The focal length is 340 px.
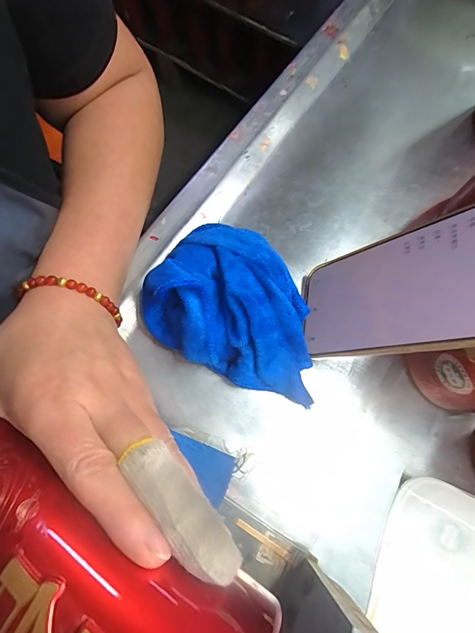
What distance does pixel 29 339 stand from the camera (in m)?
0.180

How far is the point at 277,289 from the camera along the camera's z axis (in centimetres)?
25.1

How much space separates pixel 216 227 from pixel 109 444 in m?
0.169

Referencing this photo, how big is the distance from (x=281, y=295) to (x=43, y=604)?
0.666 ft

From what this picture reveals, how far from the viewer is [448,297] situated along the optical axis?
0.690 feet

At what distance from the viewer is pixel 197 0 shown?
2.888ft

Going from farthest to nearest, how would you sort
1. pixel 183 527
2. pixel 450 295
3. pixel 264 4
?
1. pixel 264 4
2. pixel 450 295
3. pixel 183 527

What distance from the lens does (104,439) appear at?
15.5 centimetres

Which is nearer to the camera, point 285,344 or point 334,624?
point 334,624

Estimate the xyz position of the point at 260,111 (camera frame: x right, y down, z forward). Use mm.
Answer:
(23, -201, 337)

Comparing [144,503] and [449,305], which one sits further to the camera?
[449,305]

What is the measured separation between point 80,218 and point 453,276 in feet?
0.782

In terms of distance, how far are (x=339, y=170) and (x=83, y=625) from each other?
35.2 centimetres

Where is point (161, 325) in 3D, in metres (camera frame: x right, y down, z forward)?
(-0.057, 0.007, 0.259)

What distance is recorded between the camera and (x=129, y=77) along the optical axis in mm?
273

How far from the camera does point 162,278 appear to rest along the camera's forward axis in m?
0.224

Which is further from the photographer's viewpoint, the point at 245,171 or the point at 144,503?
the point at 245,171

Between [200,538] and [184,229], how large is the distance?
8.98 inches

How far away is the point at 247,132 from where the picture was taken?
330mm

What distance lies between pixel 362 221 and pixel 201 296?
17.9 cm

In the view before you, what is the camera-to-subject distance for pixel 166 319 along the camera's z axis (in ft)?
0.842

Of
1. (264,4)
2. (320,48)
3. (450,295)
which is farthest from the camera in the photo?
(264,4)

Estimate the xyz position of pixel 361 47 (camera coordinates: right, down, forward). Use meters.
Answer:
(0.134, -0.292, 0.372)
